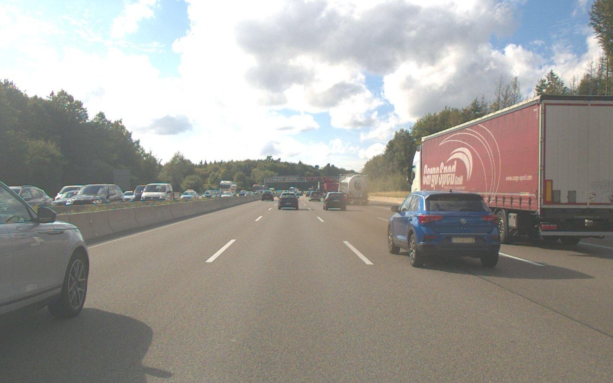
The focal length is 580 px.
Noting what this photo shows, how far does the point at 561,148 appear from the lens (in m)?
14.1

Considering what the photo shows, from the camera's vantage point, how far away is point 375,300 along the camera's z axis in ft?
26.8

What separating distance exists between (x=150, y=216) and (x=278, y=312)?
19.5 metres

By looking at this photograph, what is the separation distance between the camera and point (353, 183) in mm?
66967

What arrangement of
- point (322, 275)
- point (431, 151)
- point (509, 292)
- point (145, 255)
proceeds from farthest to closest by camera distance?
point (431, 151) > point (145, 255) > point (322, 275) > point (509, 292)

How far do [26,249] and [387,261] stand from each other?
862cm

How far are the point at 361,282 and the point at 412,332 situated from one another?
3.65 m

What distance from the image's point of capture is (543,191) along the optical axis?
48.9 ft

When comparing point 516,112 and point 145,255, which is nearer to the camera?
point 145,255

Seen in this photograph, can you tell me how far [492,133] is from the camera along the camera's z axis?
18.9 m

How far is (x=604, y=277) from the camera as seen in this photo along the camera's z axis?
10702mm

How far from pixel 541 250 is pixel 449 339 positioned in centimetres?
1067

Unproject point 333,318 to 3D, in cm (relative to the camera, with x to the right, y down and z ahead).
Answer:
(32, 144, 695)

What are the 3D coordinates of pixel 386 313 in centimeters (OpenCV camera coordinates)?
(101, 147, 736)

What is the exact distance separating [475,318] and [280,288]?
130 inches

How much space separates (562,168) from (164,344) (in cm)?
1131

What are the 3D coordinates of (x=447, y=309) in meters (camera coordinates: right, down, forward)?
(1.84, 1.47, 7.63)

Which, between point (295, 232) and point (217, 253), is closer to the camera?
point (217, 253)

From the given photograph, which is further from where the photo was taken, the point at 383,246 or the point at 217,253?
the point at 383,246

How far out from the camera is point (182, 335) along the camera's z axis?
618 cm

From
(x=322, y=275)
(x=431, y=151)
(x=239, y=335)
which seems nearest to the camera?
(x=239, y=335)

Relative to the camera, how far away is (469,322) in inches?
273

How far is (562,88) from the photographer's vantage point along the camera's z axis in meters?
14.1
